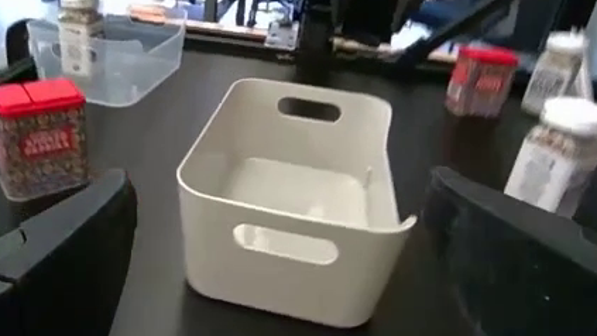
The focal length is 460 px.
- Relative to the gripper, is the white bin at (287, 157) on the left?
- no
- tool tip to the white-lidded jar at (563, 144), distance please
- 14 inches
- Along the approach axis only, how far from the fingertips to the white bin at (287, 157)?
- 12 inches
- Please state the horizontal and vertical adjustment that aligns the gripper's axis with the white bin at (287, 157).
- right: 1 inch, down: 5 inches
